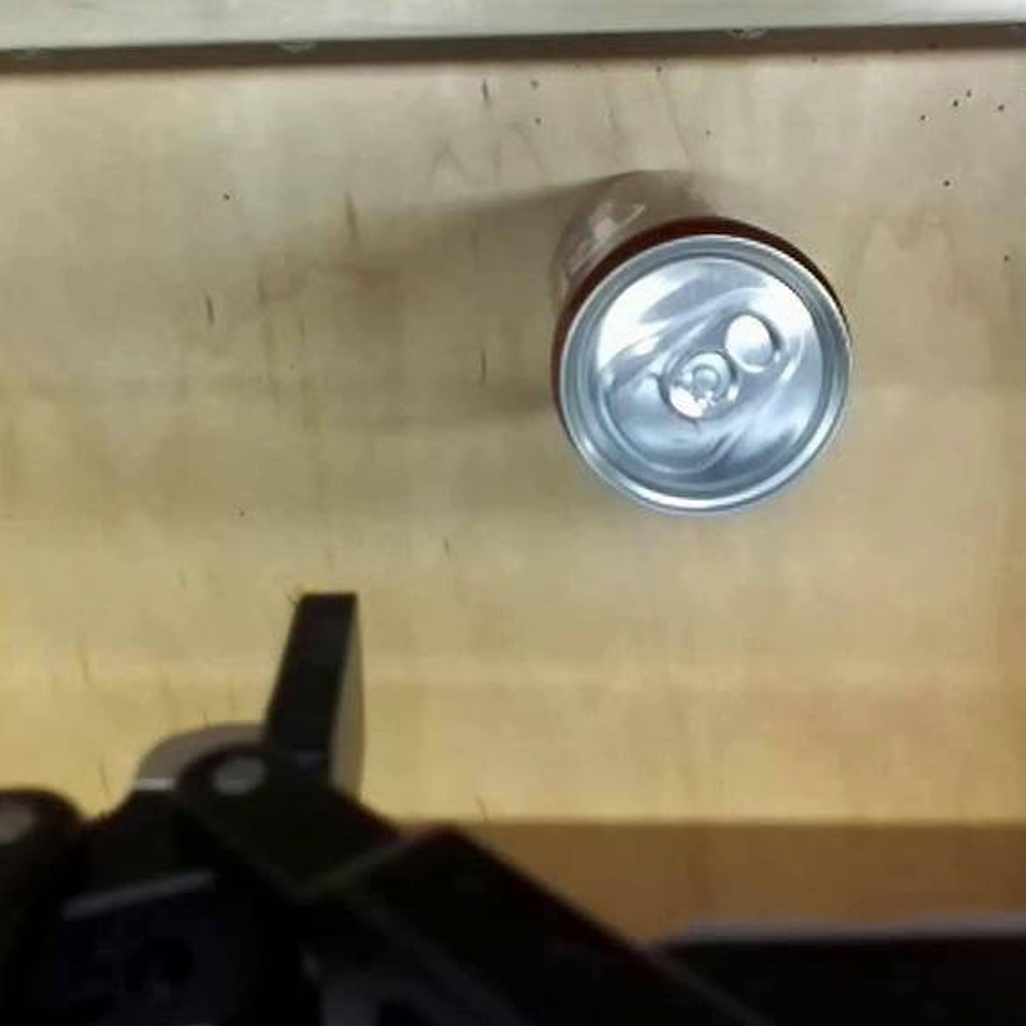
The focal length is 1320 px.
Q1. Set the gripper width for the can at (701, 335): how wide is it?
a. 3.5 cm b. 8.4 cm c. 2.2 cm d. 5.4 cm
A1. d

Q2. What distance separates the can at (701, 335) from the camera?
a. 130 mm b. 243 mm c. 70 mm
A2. b

